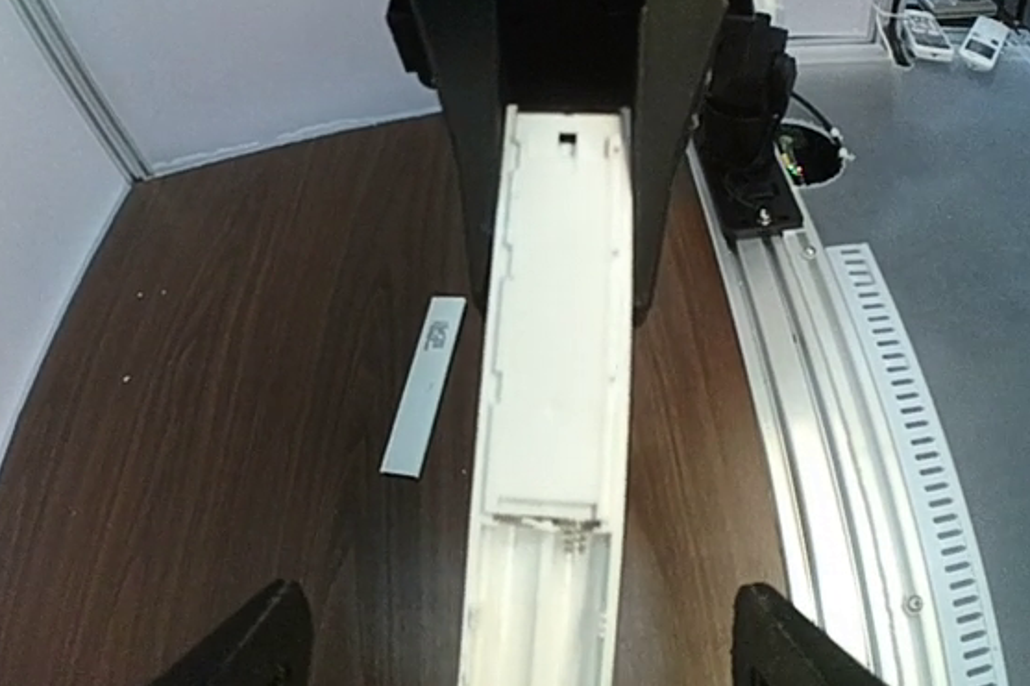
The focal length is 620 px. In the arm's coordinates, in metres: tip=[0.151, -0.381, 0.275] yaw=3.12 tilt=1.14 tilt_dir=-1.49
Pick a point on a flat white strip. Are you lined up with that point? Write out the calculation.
Flat white strip: at (426, 387)
Going straight down, the gripper lands at: (538, 636)
Offset right in the image: about -0.124 m
Offset up in the image: about 0.220 m
Image right, in the arm's axes = (cos(yaw), sin(yaw)) = (cos(3.12), sin(3.12)) = (-1.000, 0.022)
Image up, in the arm's axes = (-sin(yaw), cos(yaw)) = (-0.022, -1.000)
Move = offset right * image right + offset up * image up = -0.124 * (-1.000, 0.022) + 0.220 * (-0.022, -1.000) = (0.119, -0.223) m
New position = tip + move = (0.151, -0.381) + (0.119, -0.223) = (0.270, -0.604) m
Distance to move = sqrt(0.119^2 + (-0.223)^2) = 0.253 m
Lined up (within 0.02 m)? 0.253 >= 0.02, so no
